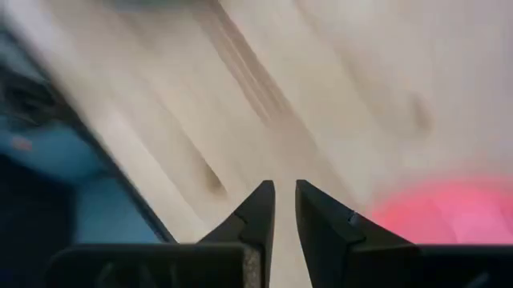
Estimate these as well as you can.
Query: Tell me which way, left or right, the TCP should go for the pink-red plate at (449, 216).
Result: right
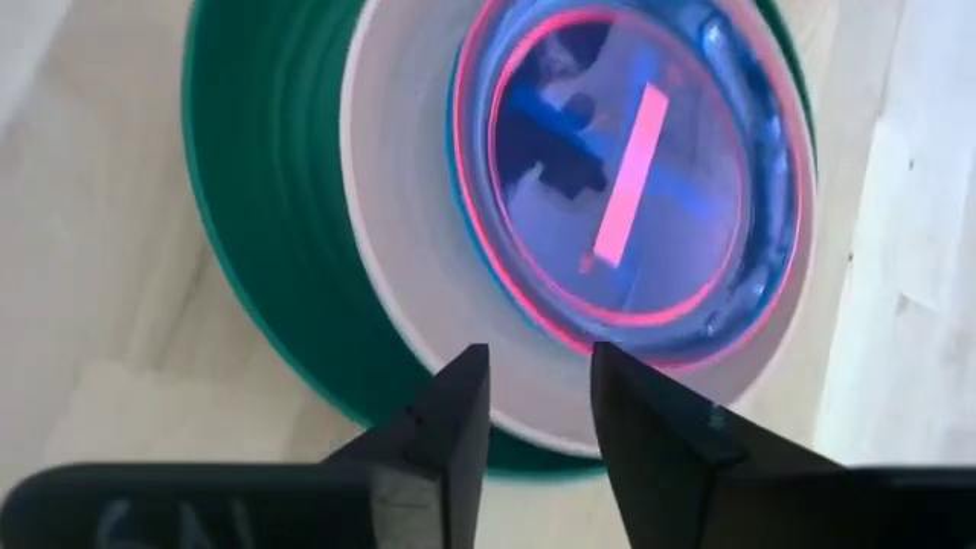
Query: Tell me which way, left or right, the TCP should go for the small translucent cyan plate at (732, 261).
Result: right
